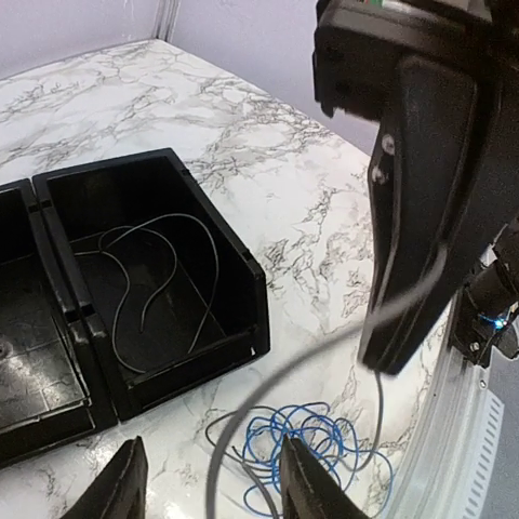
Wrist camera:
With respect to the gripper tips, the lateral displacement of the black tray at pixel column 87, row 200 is 0.10 meters to the left.
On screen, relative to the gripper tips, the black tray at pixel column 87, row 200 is higher.
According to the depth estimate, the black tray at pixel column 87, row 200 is 0.28 meters from the camera.
